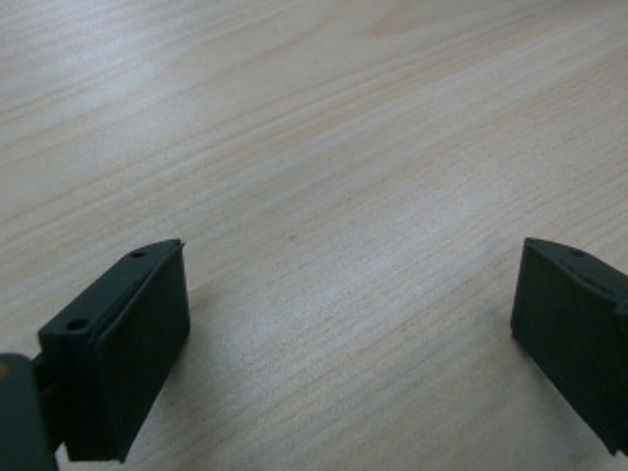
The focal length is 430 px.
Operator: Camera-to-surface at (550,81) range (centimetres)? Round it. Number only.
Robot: 15
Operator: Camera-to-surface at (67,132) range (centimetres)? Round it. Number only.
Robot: 13
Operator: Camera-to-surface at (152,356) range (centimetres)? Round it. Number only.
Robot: 7
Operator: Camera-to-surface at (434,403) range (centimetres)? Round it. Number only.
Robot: 9
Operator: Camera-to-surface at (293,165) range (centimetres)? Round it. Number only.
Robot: 13
